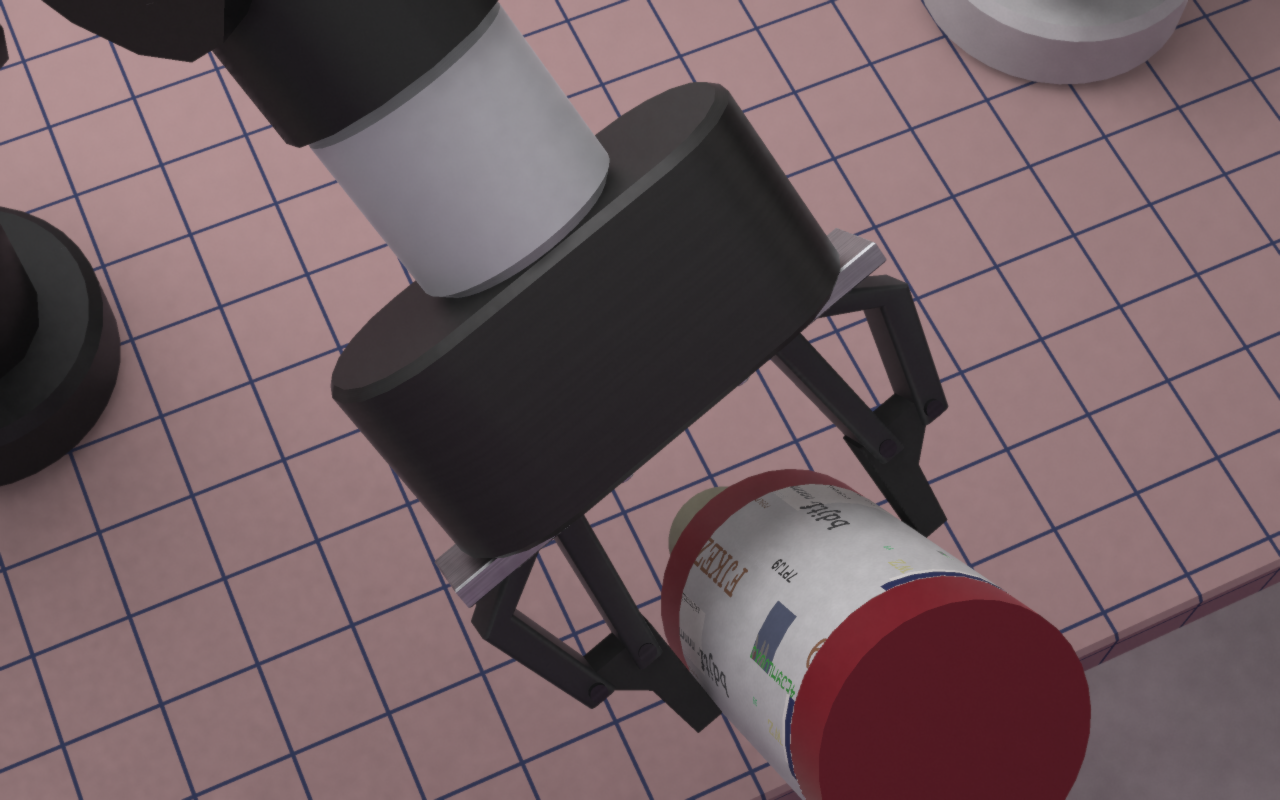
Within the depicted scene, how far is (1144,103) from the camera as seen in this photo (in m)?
0.74

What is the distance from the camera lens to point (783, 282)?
42.3cm

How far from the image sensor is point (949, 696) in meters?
0.41

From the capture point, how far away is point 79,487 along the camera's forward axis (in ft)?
2.17

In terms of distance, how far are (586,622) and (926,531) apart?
7.74 inches

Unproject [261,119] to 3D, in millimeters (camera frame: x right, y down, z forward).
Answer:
(-145, -107, 730)

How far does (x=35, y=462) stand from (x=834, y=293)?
331mm

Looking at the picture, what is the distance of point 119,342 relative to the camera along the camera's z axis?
0.68 metres

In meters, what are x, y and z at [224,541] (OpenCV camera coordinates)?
(-0.142, 0.048, 0.654)

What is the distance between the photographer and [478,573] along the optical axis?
43.2 cm

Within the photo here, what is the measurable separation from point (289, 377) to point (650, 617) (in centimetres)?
15.7

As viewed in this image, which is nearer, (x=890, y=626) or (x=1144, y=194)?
(x=890, y=626)

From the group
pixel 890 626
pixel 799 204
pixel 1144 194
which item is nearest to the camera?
pixel 890 626

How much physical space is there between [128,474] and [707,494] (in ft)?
0.77

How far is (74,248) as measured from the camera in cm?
66.5

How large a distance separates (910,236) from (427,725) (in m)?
0.26

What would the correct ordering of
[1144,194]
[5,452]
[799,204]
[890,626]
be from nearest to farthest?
[890,626] < [799,204] < [5,452] < [1144,194]

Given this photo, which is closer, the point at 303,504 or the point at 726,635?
the point at 726,635

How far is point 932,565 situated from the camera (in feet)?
1.39

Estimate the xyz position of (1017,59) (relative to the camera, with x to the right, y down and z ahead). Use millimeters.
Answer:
(145, -131, 733)

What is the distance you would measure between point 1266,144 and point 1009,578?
0.21m

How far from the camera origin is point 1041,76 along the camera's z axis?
2.420 ft
